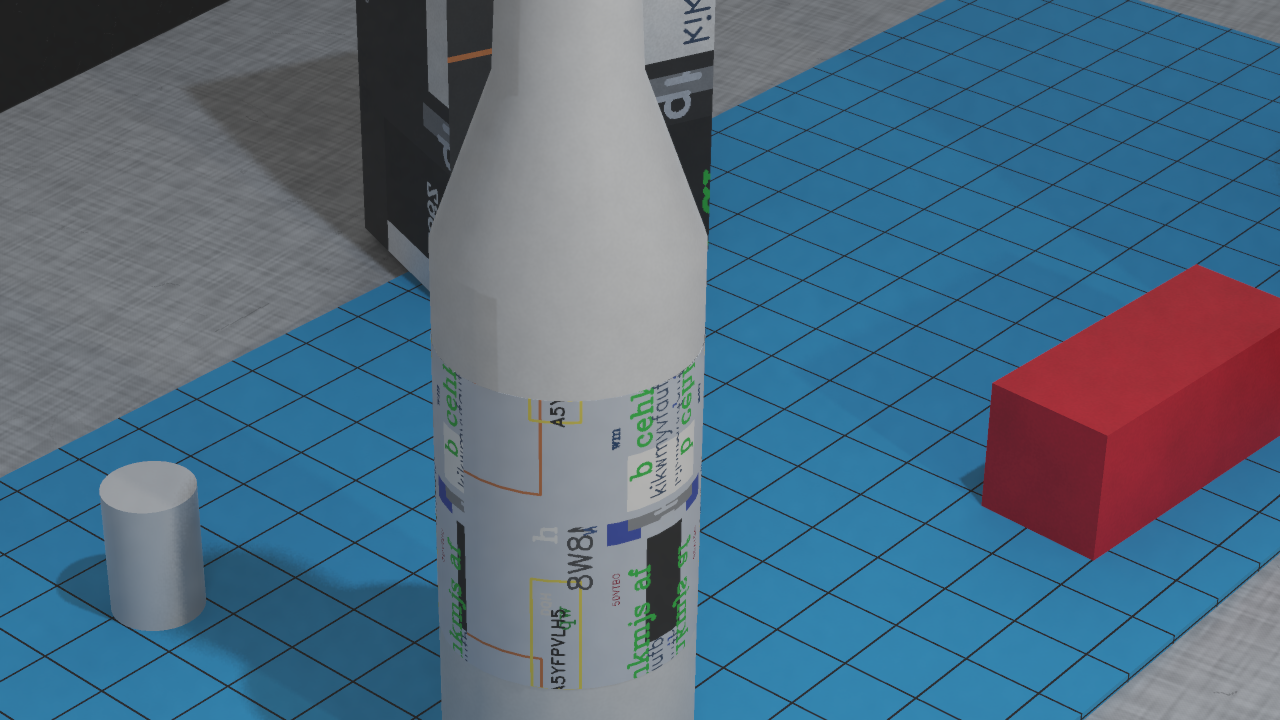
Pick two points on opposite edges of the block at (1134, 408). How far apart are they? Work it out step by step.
Real span ≈ 5.4 cm
Edge pixels: (1082, 330), (1191, 494)
Span in the image = √((1191 - 1082)² + (494 - 330)²) = 197 px
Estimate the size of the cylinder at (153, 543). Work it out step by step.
Real span ≈ 4.3 cm
Edge pixels: (145, 461), (162, 629)
Span in the image = √((162 - 145)² + (629 - 461)²) = 169 px
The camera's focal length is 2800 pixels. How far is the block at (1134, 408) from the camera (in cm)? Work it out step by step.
Distance = focal length · real span / span in the image = 2800 · 5.4 / 197 = 76.8 cm
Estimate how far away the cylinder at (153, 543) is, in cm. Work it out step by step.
Distance = focal length · real span / span in the image = 2800 · 4.3 / 169 = 71.2 cm
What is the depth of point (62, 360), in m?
0.831
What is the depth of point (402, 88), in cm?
84.4
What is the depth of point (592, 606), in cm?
61.4
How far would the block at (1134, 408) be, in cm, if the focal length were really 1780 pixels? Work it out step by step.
Distance = focal length · real span / span in the image = 1780 · 5.4 / 197 = 48.8 cm
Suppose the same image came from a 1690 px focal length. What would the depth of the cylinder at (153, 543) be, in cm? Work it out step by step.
Distance = focal length · real span / span in the image = 1690 · 4.3 / 169 = 43.0 cm
